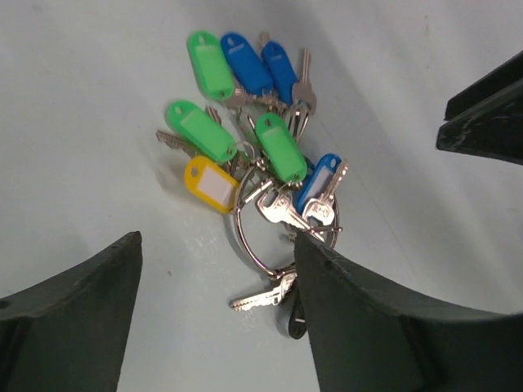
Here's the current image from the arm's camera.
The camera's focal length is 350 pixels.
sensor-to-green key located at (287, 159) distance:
9 in
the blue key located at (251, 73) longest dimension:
2 in
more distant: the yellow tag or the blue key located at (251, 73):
The blue key
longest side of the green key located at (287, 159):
2 in
